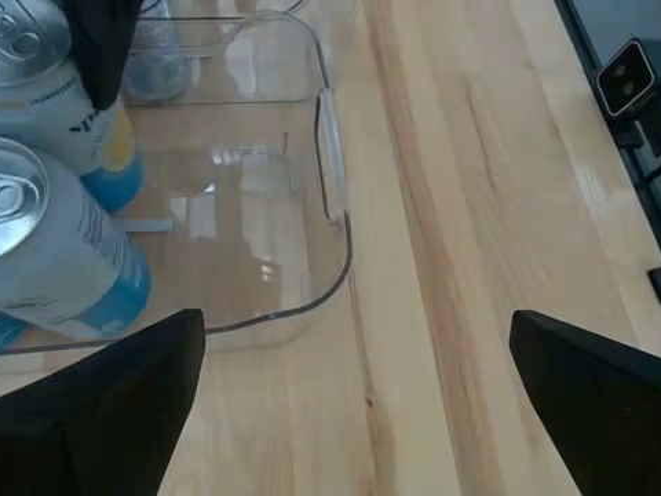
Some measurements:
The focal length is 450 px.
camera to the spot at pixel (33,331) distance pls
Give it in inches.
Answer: 10.5
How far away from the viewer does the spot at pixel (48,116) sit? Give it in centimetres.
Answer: 18.4
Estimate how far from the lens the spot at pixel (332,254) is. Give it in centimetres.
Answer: 30.7
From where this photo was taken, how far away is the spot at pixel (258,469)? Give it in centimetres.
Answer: 25.0
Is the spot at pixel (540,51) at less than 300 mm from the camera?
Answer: No
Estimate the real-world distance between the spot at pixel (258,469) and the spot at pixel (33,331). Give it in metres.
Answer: 0.159
